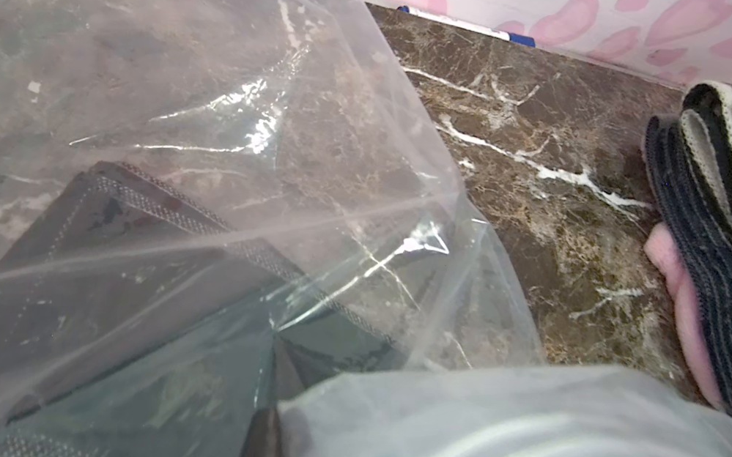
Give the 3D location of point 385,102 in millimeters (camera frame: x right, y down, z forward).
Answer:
(11, -81, 334)

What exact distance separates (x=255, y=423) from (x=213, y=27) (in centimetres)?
25.0

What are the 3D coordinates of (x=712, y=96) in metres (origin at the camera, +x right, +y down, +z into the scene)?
(0.247, -0.093, 0.398)

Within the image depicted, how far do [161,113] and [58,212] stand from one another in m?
0.073

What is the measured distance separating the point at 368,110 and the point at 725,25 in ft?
1.398

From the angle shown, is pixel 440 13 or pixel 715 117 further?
pixel 440 13

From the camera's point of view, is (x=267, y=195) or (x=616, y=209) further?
(x=616, y=209)

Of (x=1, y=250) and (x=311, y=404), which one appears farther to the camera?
(x=1, y=250)

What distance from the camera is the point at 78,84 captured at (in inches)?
8.78

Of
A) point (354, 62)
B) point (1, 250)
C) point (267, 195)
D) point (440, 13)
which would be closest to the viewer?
point (1, 250)

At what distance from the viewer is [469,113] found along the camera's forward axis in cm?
37.4

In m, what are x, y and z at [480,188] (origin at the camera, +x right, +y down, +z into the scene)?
(0.074, -0.027, 0.350)

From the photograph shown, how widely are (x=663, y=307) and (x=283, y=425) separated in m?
0.382

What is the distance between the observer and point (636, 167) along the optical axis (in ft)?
1.516

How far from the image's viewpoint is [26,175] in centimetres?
19.8

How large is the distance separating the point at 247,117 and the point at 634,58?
46.0 centimetres

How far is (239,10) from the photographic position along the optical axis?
0.294m

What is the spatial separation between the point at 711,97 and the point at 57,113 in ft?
1.446

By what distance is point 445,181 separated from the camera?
0.334 metres

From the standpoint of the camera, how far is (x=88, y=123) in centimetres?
22.0

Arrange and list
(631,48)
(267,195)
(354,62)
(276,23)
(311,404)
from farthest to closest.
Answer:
1. (631,48)
2. (354,62)
3. (276,23)
4. (267,195)
5. (311,404)

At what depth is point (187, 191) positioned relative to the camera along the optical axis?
9.41 inches

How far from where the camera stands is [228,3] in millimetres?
292
